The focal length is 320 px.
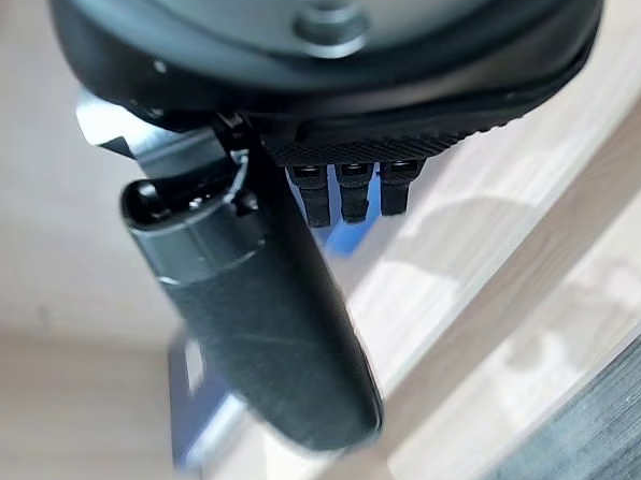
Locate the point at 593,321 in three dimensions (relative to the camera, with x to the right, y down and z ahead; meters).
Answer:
(0.366, 0.110, 0.440)

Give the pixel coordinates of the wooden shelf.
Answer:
(512,265)

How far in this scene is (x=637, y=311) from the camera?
16.14 inches

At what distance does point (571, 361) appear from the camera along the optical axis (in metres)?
0.446

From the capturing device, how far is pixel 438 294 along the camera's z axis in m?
0.244

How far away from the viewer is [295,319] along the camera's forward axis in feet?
0.198

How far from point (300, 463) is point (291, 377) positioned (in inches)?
11.23

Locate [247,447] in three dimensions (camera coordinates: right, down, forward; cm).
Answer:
(-7.8, 22.2, 34.6)

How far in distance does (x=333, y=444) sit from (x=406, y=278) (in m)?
0.203

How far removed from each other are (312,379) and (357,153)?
50 millimetres

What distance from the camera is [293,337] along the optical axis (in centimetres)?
6.1

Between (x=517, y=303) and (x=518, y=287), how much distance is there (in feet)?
0.083

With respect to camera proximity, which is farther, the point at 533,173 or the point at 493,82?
the point at 533,173

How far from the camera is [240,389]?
6.6 cm

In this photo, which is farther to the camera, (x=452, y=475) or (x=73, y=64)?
(x=452, y=475)

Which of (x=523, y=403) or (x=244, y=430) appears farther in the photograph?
(x=523, y=403)

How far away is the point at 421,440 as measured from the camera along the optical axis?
558 millimetres

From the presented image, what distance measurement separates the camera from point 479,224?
23.5cm
